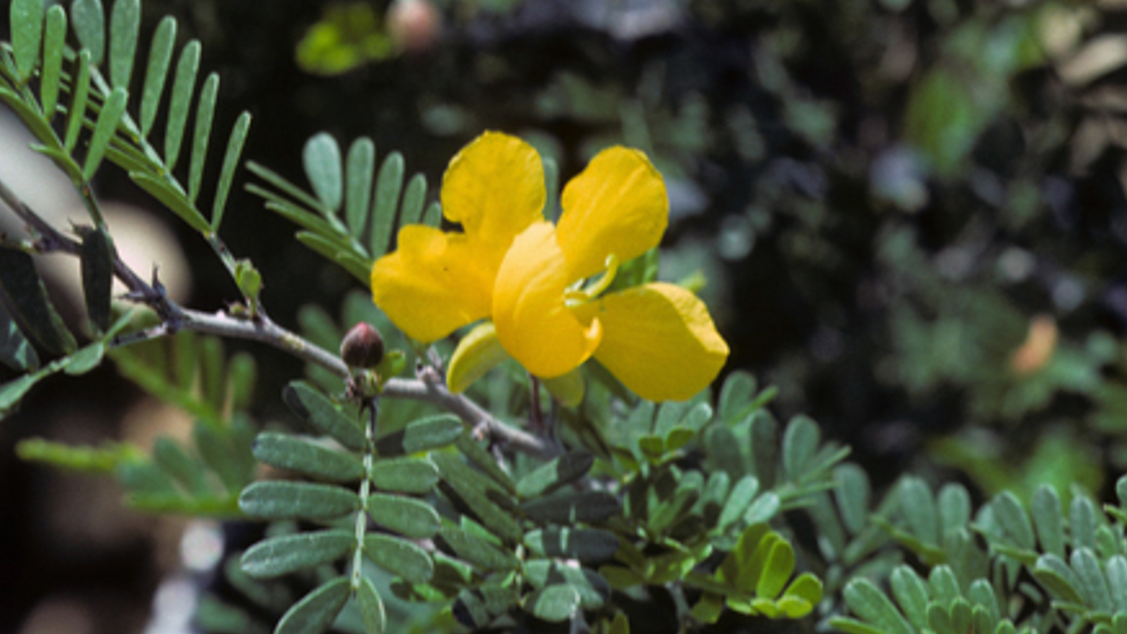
I'd like to know the width of the yellow petal at pixel 540,307. Give it in millimeters.
roughly 9 millimetres
Give me the longest visible dimension of the yellow petal at pixel 540,307. Give it in millimeters.
roughly 13 millimetres
From end to end, how long is the yellow flower at pixel 550,274? Give it in millimeters.
roughly 32 millimetres
The yellow petal at pixel 540,307 and the yellow flower at pixel 550,274: distance? Give it in millimeters.
roughly 3 millimetres
